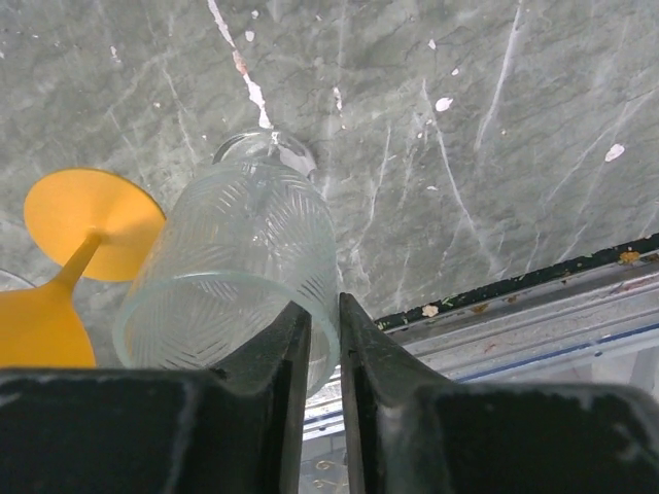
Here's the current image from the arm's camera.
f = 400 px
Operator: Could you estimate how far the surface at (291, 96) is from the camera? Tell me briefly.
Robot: Depth: 189 millimetres.
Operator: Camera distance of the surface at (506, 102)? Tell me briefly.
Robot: Somewhere near 199 millimetres.
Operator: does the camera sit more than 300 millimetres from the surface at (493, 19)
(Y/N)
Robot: N
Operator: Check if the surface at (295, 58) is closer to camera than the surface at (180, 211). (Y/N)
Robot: N
